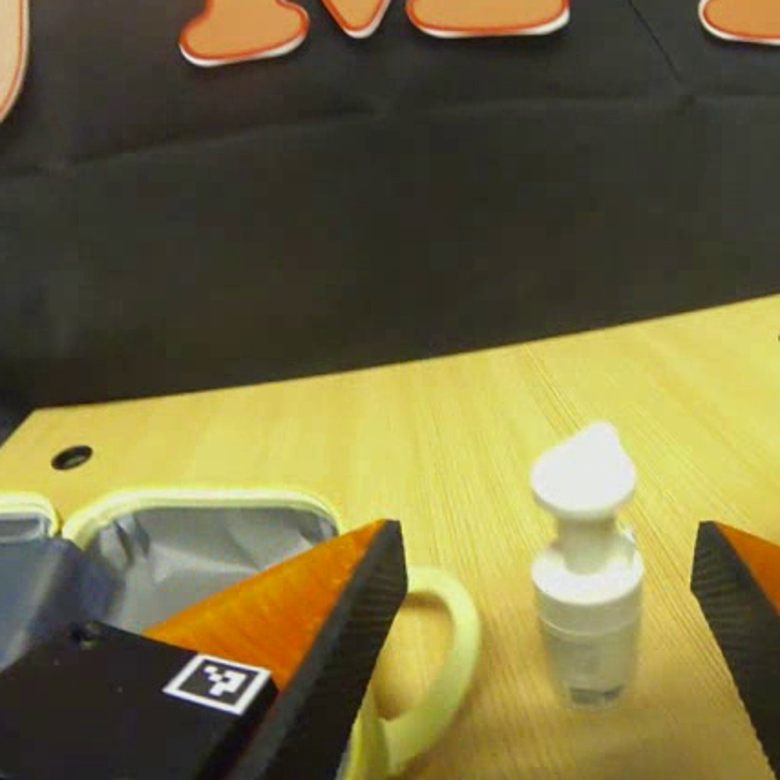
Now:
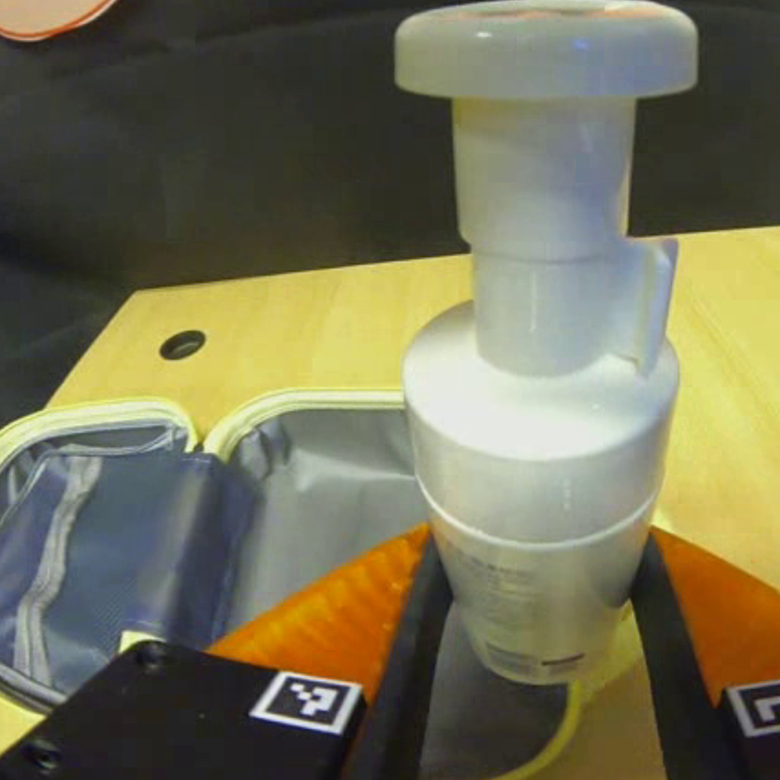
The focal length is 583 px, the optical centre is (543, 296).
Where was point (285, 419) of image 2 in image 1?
[141, 515]
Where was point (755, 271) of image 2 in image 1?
[619, 361]
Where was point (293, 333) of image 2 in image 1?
[167, 446]
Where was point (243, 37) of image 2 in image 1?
[111, 159]
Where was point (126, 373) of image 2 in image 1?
[20, 480]
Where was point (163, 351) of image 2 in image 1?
[54, 463]
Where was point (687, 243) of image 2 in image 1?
[549, 345]
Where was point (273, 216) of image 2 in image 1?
[149, 334]
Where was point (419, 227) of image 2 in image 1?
[289, 350]
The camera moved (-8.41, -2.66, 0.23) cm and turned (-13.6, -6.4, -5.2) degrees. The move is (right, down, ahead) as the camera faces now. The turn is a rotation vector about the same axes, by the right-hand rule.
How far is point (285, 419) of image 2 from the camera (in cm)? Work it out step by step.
Same point in image 1: (141, 515)
Lens distortion: too large to triangulate
Depth by eye ~ 39.2 cm
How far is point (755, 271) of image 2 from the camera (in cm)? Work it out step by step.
Same point in image 1: (619, 361)
Lens distortion: too large to triangulate
Depth by eye ~ 62.7 cm
